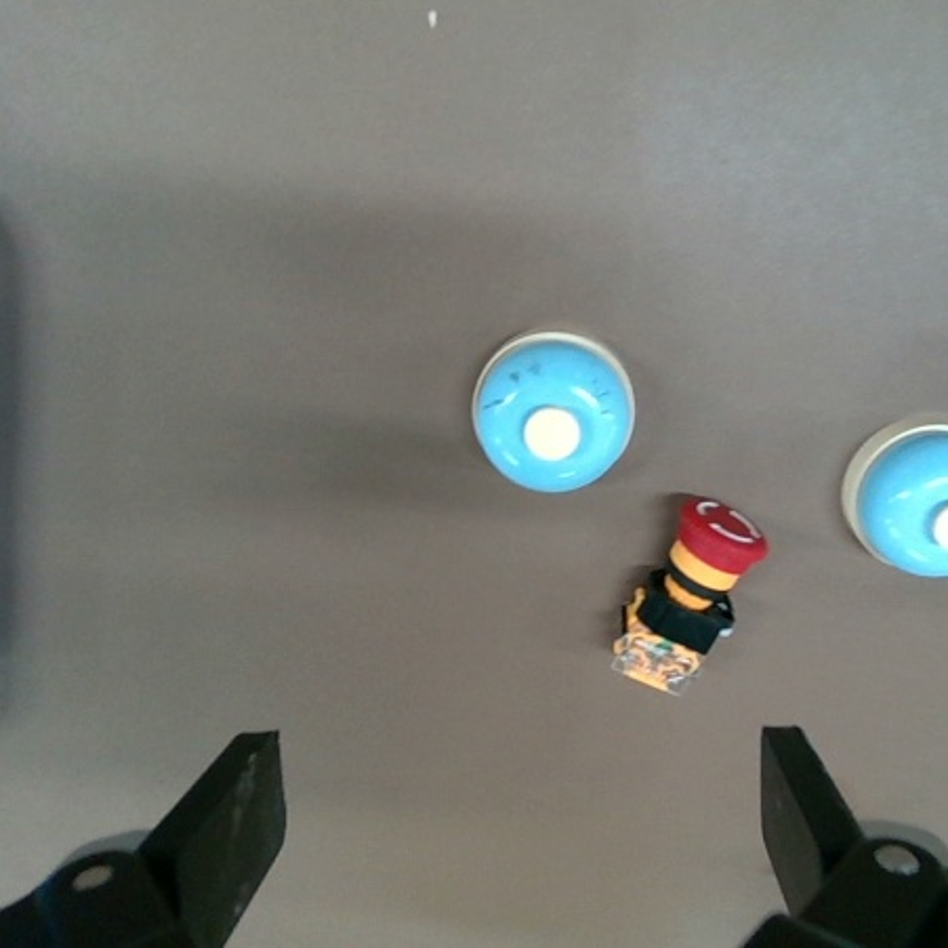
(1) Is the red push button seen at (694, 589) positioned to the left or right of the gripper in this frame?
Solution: right
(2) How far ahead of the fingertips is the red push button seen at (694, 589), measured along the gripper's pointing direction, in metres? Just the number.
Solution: 0.160
